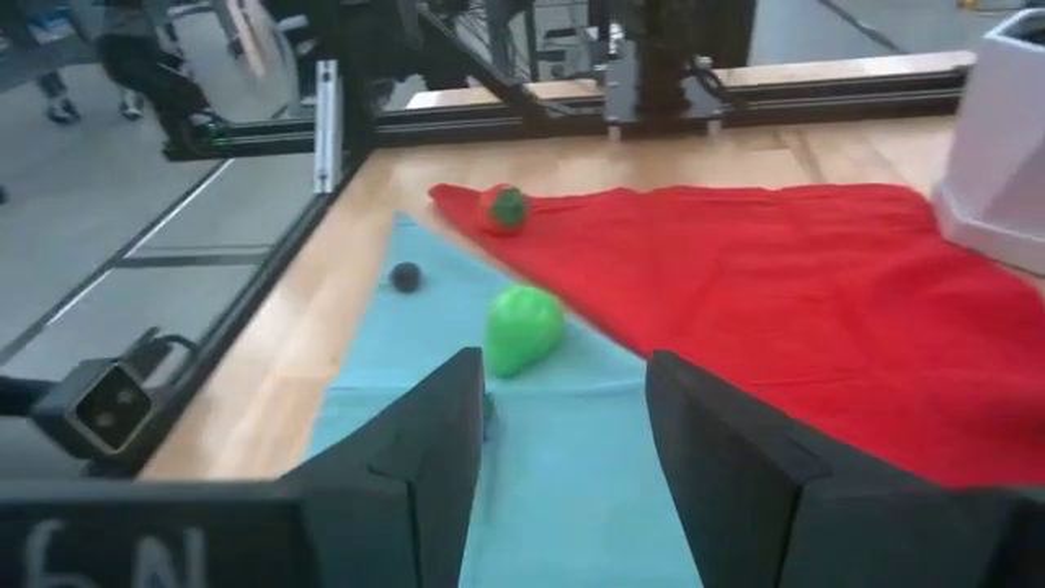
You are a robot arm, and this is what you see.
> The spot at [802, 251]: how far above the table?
0.0 cm
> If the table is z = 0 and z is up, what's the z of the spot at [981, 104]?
9.7 cm
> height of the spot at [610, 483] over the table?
0.0 cm
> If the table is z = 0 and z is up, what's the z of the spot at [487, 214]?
3.0 cm
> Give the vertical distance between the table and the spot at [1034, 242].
2.3 cm
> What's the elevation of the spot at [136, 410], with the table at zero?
2.5 cm
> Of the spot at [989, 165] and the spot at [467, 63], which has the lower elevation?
the spot at [989, 165]
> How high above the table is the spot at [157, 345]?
3.3 cm
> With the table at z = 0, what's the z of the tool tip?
17.7 cm
